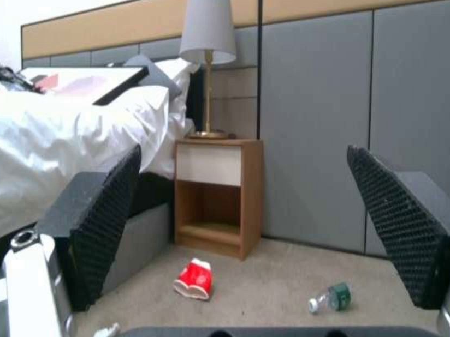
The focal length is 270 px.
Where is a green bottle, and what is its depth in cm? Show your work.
Position in the image: (331, 298)
Endpoints: (308, 308), (350, 293)
Apparent span = √((350 - 308)² + (308 - 293)²) = 45 px
Actual span ≈ 14.1 cm
Depth = focal length · actual span / apparent span = 270 · 14.1 / 45 = 84.6 cm
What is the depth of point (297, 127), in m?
1.327
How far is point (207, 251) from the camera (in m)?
1.263
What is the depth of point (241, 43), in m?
1.435
